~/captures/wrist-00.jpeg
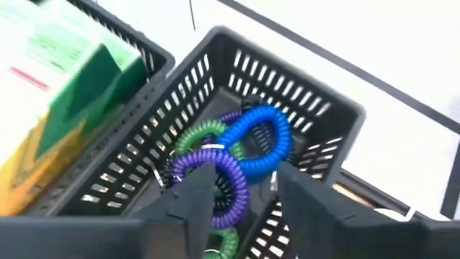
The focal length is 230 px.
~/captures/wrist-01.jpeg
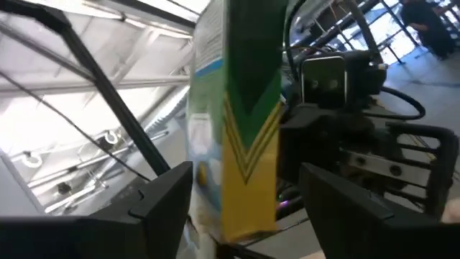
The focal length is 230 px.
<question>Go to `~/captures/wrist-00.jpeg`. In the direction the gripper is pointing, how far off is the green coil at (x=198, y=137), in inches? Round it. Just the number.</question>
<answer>2</answer>
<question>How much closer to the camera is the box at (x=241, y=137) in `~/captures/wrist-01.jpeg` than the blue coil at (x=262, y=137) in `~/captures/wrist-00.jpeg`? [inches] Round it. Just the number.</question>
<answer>3</answer>
